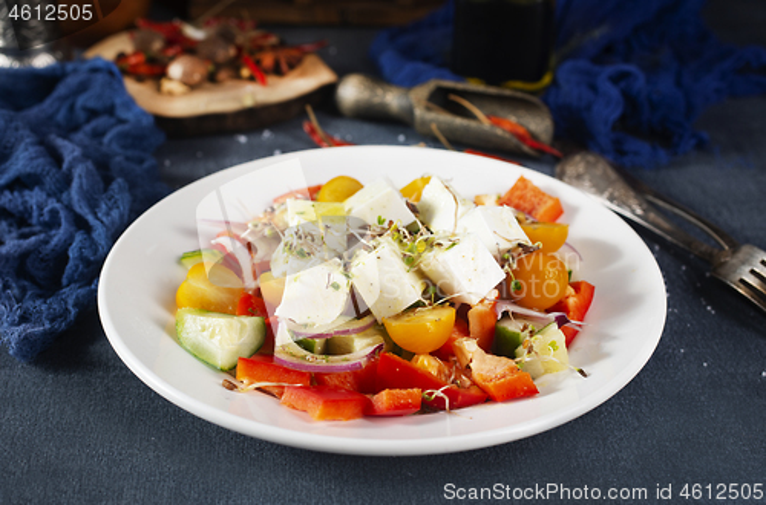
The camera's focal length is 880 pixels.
Q1. So how long's the red bell pepper piece at pixel <426, 383>? (in cm) Just the number.
A1. 4.4

Q2. The feta cheese cube at pixel <385, 279> less wide than 7 centimeters?
A2. Yep

Q3. Find the real distance, not the image one, between the green cucumber piece at pixel <219, 335> and the metal kitchen tool at pixel <448, 110>. (in cm) Just the number.
A3. 32.6

Q4. real length of the green cucumber piece at pixel <219, 335>? (in cm) Just the number.
A4. 3.7

Q5. I'd like to know the width of the metal kitchen tool at pixel <448, 110>. (in cm) Just the number.
A5. 3.8

Q6. Please work out how wide the green cucumber piece at pixel <219, 335> is. (in cm) Just the number.
A6. 2.3

Q7. real length of the metal kitchen tool at pixel <448, 110>? (in cm) Just the number.
A7. 15.5

Q8. please estimate depth for the metal kitchen tool at pixel <448, 110>
(in cm) Just the number.
A8. 64.5

